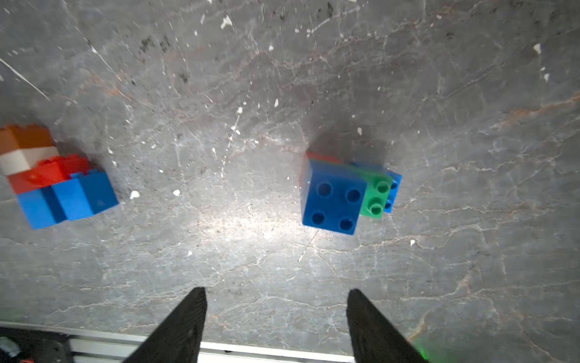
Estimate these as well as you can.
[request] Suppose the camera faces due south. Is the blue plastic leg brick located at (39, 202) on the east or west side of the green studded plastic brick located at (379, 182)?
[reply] east
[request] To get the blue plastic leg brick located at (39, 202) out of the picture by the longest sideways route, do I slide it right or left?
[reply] right
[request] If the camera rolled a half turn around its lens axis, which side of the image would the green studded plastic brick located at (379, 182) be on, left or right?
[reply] left
